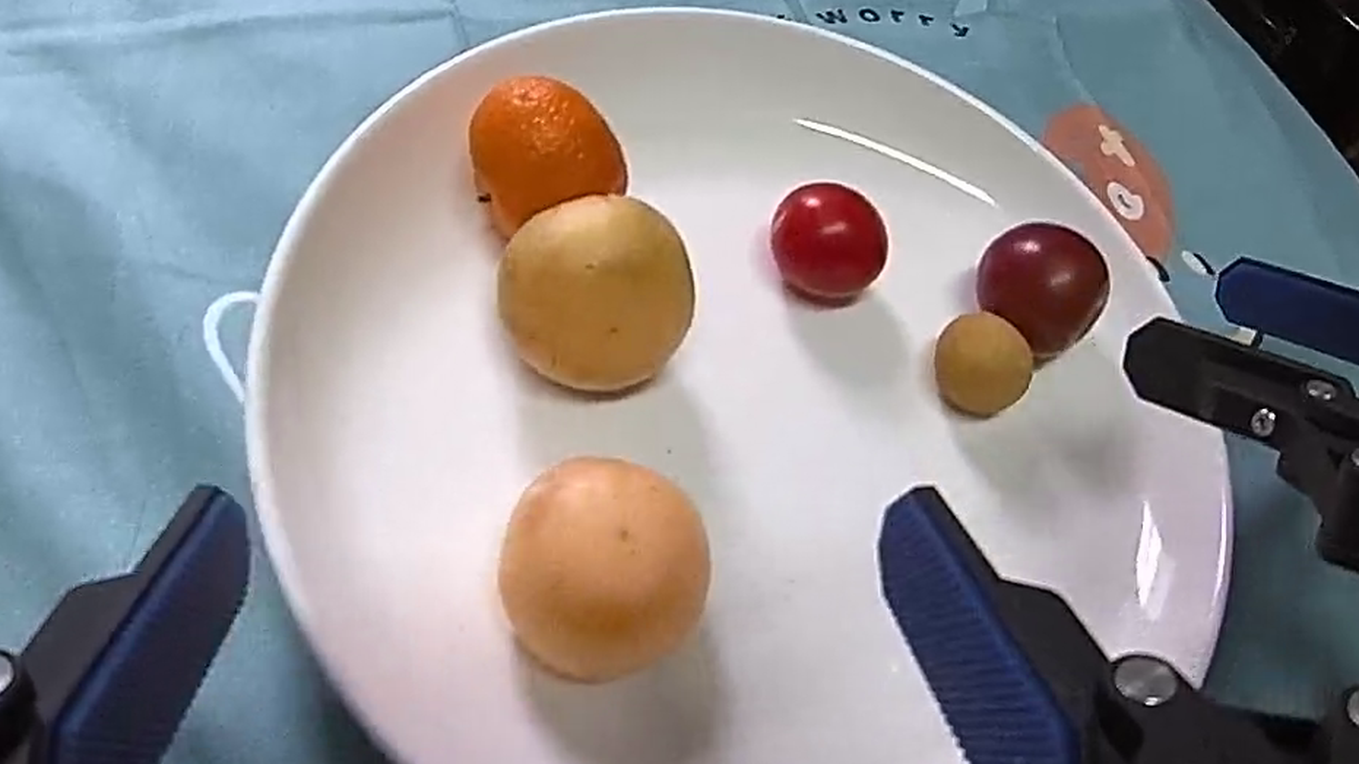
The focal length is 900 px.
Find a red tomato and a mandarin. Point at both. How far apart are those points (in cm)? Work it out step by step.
Red tomato: pixel (829, 240), depth: about 23.2 cm
Mandarin: pixel (544, 152), depth: about 21.6 cm
Difference in the image plane: about 7.8 cm
Depth difference = 23.2 - 21.6 = 1.6 cm
Distance = sqrt(difference in the image plane^2 + depth difference^2) = sqrt(7.8^2 + 1.6^2) = 8.0 cm
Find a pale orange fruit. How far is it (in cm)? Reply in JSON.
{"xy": [602, 568], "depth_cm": 16.2}
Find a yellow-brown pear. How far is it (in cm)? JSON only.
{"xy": [595, 295], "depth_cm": 19.4}
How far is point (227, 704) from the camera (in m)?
0.165
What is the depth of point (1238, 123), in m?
0.335
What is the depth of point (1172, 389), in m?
0.156
